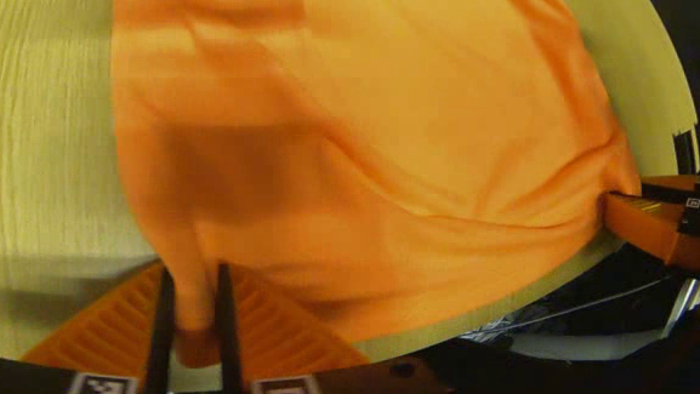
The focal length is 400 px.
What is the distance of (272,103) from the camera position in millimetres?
157

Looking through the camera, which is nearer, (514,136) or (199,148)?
(199,148)

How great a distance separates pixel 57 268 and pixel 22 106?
0.270ft

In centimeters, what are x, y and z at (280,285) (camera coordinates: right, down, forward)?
(-2.5, 4.1, 15.3)

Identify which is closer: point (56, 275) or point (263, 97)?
point (56, 275)

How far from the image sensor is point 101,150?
13.0 centimetres

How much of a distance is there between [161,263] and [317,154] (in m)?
0.080

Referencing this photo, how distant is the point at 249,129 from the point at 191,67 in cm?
4.1

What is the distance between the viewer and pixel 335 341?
0.366 ft

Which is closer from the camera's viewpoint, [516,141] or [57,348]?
[57,348]

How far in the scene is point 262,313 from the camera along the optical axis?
0.399 ft

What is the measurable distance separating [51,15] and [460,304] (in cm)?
26.2

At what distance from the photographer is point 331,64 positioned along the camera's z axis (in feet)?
0.570

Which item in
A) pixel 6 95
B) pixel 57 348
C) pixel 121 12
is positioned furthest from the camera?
pixel 121 12

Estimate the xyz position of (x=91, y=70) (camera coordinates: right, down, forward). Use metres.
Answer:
(-0.109, -0.060, 0.130)

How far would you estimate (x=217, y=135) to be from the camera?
0.147 metres

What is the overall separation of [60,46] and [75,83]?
25 mm

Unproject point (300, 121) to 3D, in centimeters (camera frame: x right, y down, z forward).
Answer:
(-2.1, -3.6, 16.1)

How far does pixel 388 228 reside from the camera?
0.171m

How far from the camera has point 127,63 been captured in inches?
5.35

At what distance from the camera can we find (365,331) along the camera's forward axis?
6.60 inches

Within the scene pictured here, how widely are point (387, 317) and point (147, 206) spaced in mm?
118

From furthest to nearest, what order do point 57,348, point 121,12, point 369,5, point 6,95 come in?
point 369,5 > point 121,12 > point 6,95 > point 57,348
